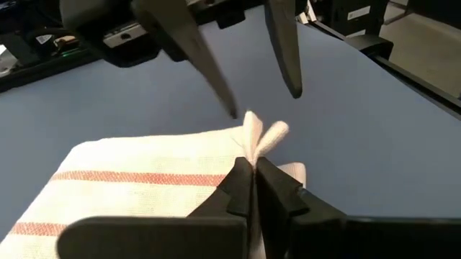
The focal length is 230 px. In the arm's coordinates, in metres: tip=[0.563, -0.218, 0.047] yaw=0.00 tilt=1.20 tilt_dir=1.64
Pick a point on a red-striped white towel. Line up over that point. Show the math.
Red-striped white towel: pixel (145, 176)
Going straight down, the gripper lands at: (264, 215)
Offset right in the image ≈ -0.074 m
Offset up in the image ≈ 0.026 m
Image right, in the arm's axes = (cos(yaw), sin(yaw)) = (cos(0.00), sin(0.00)) = (1.000, 0.000)
Image up, in the arm's axes = (-sin(yaw), cos(yaw)) = (0.000, 1.000)
Move = offset right * image right + offset up * image up = -0.074 * (1.000, 0.000) + 0.026 * (0.000, 1.000) = (-0.074, 0.026) m
Goal = tip + move = (0.563, -0.218) + (-0.074, 0.026) = (0.489, -0.192) m
Length of the move = sqrt((-0.074)^2 + 0.026^2) = 0.078 m
Lined up before the move (within 0.02 m)? 0.078 >= 0.02, so no
